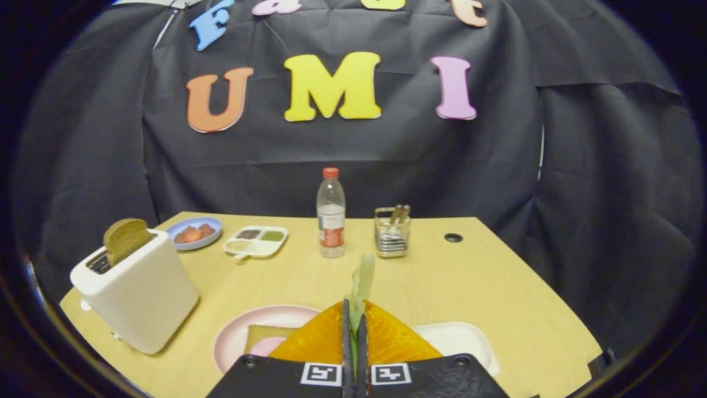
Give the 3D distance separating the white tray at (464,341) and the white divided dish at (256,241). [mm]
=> 541
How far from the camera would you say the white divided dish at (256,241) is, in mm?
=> 573
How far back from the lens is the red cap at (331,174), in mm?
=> 482
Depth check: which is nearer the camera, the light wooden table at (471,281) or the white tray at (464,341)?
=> white tray
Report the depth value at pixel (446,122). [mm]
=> 777
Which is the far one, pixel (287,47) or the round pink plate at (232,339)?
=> pixel (287,47)
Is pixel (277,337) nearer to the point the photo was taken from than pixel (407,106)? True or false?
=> true
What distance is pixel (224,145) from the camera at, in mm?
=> 786
